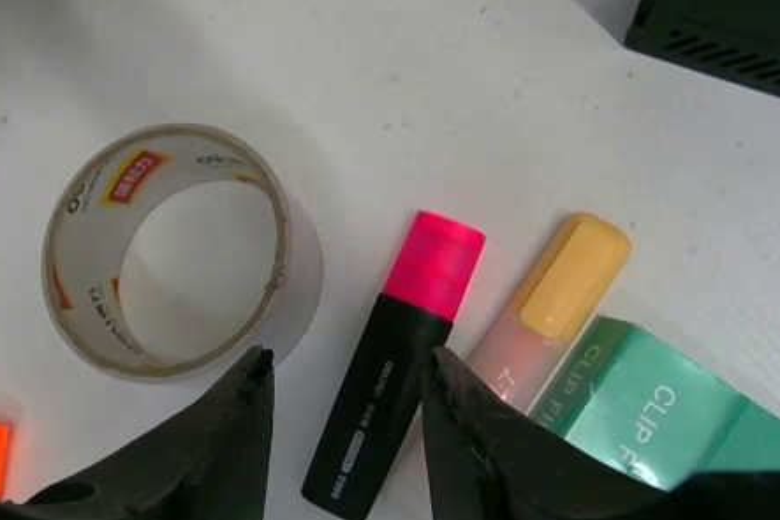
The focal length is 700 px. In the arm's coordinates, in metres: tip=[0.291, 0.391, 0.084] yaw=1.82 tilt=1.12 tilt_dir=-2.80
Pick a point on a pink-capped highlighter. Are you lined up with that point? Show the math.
Pink-capped highlighter: at (434, 260)
Spot straight below the gripper: (390, 391)
Gap right in the image: about 0.016 m
Gap up in the image: about 0.043 m
Image right, in the arm's axes = (cos(yaw), sin(yaw)) = (cos(1.82), sin(1.82)) = (-0.247, 0.969)
Image up, in the arm's axes = (-sin(yaw), cos(yaw)) = (-0.969, -0.247)
Move = gap right * image right + gap up * image up = 0.016 * (-0.247, 0.969) + 0.043 * (-0.969, -0.247) = (-0.046, 0.005) m
Target = tip + move = (0.291, 0.391) + (-0.046, 0.005) = (0.245, 0.396) m
Length of the move = sqrt((-0.046)^2 + 0.005^2) = 0.046 m
Lined up (within 0.02 m)? 0.046 >= 0.02, so no
